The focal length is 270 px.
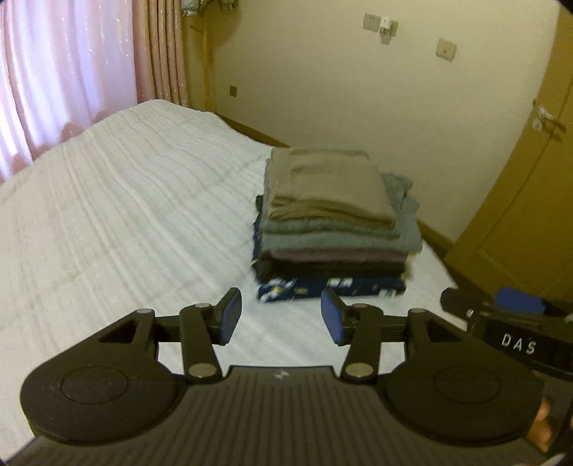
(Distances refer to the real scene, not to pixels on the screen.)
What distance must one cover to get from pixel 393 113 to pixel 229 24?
1433 millimetres

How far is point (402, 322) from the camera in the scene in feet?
0.272

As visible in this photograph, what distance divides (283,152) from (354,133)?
1199 millimetres

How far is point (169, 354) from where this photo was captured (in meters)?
0.397

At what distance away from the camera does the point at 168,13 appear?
4.177 feet

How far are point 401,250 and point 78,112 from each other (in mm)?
1770

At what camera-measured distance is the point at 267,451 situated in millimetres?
35

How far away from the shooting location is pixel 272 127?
6.487 feet

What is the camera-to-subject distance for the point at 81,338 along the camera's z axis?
1.244 ft

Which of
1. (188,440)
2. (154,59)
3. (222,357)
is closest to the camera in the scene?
(188,440)

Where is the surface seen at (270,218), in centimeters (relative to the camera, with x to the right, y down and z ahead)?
(-1.8, -1.6, 41.5)

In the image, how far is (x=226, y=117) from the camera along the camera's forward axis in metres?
2.305

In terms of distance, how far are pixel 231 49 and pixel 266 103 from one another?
0.570 metres

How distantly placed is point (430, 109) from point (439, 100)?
7.4 centimetres

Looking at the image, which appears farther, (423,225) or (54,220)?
(423,225)

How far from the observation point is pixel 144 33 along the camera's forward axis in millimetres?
1203

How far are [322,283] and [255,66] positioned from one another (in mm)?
1819

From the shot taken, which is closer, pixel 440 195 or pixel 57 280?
pixel 57 280

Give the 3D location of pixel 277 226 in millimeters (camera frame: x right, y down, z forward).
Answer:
(-9, -4, 419)

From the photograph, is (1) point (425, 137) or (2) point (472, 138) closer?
(2) point (472, 138)

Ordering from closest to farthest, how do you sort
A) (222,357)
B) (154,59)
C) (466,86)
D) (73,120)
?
(222,357)
(466,86)
(73,120)
(154,59)

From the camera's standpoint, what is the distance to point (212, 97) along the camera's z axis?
88.09 inches

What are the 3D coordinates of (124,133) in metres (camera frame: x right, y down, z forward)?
(-0.614, -0.373, 0.857)
